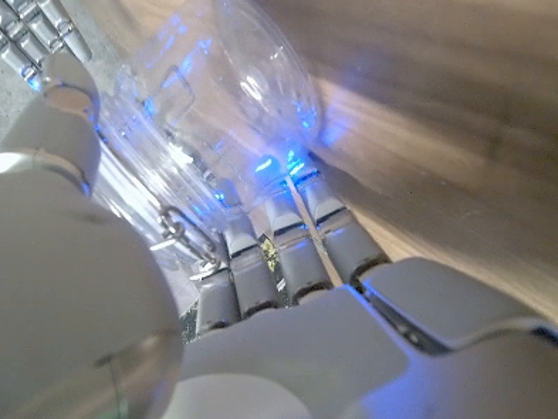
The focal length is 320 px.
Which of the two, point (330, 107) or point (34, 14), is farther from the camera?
point (34, 14)

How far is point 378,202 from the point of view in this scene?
0.149 metres

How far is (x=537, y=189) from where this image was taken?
8.0 cm

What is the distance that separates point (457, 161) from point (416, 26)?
0.117 ft

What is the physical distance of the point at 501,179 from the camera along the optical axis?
86mm

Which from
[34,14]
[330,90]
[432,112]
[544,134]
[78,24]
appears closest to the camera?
[544,134]

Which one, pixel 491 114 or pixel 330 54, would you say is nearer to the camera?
pixel 491 114

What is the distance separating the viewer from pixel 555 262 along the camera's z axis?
0.293ft

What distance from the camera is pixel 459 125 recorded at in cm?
8.7

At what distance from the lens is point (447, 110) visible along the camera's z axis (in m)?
0.087

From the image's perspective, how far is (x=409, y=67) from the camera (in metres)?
0.088

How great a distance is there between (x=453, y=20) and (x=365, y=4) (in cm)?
2.4

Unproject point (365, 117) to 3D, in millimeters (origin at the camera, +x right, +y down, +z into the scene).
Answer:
(30, -29, 116)

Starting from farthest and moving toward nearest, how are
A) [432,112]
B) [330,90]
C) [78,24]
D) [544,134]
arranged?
[78,24]
[330,90]
[432,112]
[544,134]

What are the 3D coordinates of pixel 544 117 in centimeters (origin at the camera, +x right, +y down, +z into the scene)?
(5.2, -1.6, 6.9)

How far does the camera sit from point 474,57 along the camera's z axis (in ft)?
0.239

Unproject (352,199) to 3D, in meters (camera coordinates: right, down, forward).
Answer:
(0.037, -0.004, 0.169)

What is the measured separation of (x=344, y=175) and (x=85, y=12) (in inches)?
28.77

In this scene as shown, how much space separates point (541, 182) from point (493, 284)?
52mm

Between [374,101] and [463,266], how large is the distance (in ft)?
0.220

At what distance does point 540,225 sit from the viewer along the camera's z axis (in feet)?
0.281

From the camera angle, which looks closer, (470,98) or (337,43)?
(470,98)
